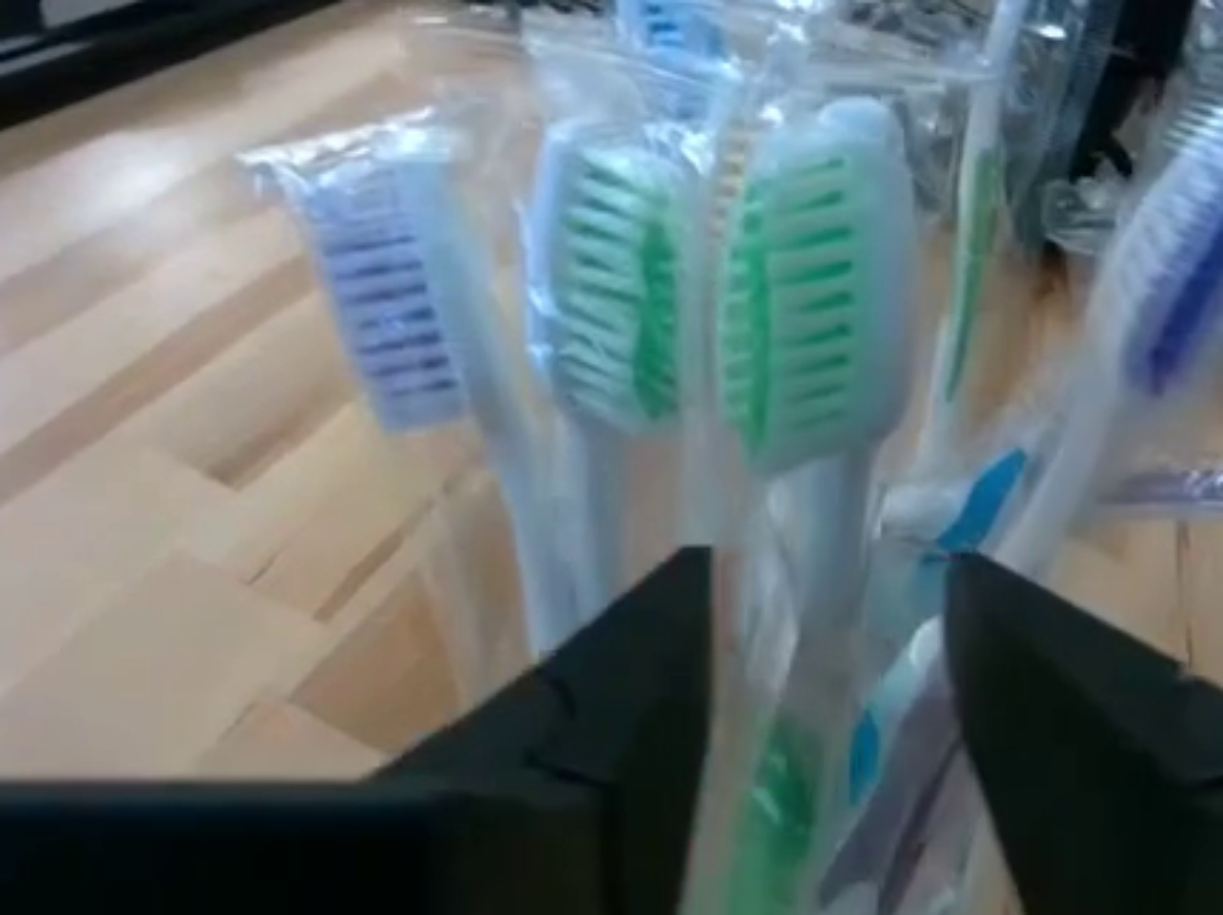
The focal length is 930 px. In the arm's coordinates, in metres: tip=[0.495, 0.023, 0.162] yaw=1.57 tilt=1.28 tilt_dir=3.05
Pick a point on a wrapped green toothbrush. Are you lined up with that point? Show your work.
Wrapped green toothbrush: pixel (813, 295)
Spot straight below the gripper: (835, 605)
Gap right in the picture ≈ -0.015 m
Gap up in the picture ≈ 0.004 m
Picture right, in the arm's axes = (cos(yaw), sin(yaw)) = (cos(1.57), sin(1.57)) = (0.001, 1.000)
Picture up, in the arm's axes = (-sin(yaw), cos(yaw)) = (-1.000, 0.001)
Move = gap right × picture right + gap up × picture up = -0.015 × (0.001, 1.000) + 0.004 × (-1.000, 0.001) = (-0.004, -0.015) m
Goal = tip + move = (0.495, 0.023) + (-0.004, -0.015) = (0.491, 0.008) m
Distance to move = √((-0.004)² + (-0.015)²) = 0.016 m
Lined up (within 0.02 m)? 0.016 < 0.02, so yes
